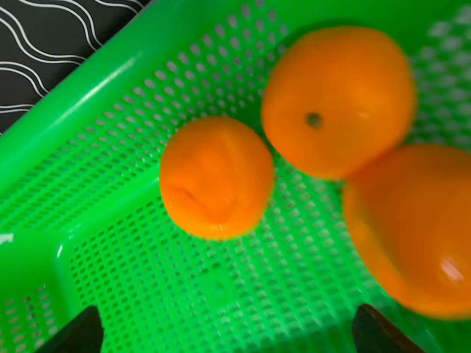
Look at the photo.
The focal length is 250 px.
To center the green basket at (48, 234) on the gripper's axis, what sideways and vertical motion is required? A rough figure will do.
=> 160 mm left, then 53 mm down
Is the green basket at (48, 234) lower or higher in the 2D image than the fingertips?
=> higher
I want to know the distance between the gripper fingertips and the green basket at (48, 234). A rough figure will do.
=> 204 mm
